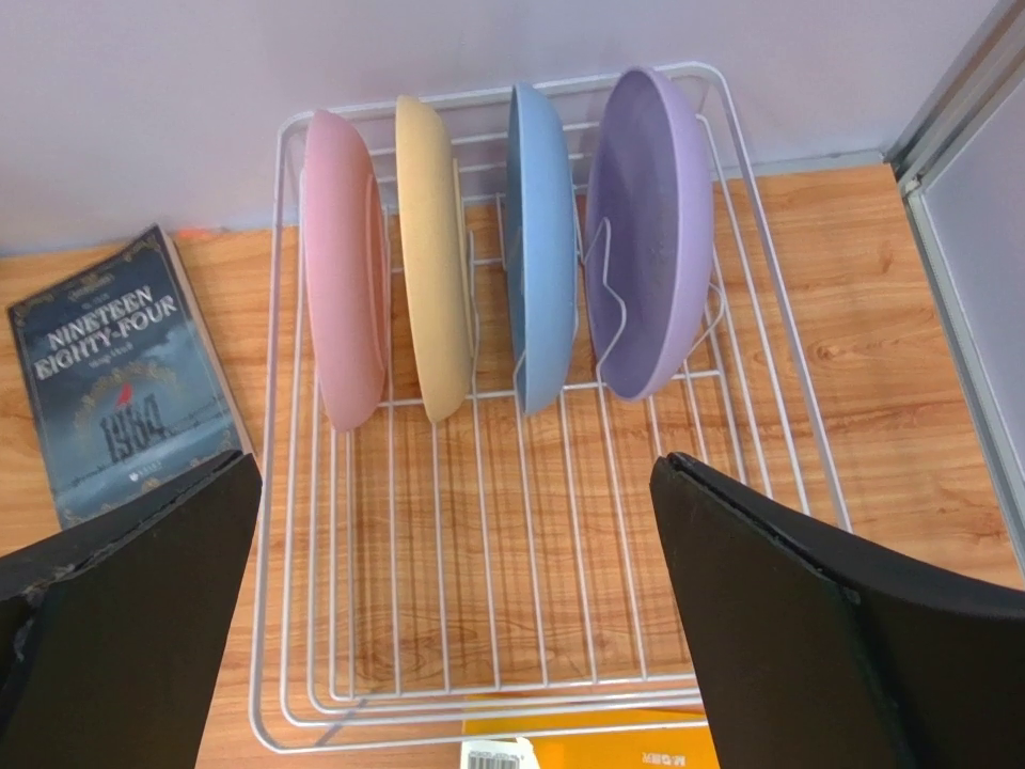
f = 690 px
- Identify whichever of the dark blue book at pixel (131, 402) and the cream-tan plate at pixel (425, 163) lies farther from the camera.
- It would be the dark blue book.
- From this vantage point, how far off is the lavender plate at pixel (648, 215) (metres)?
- I'd estimate 0.395 m.
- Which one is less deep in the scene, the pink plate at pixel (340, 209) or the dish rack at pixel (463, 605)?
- It looks like the pink plate is nearer.
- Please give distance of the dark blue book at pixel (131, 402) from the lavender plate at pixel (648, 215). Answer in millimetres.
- I get 388 mm.
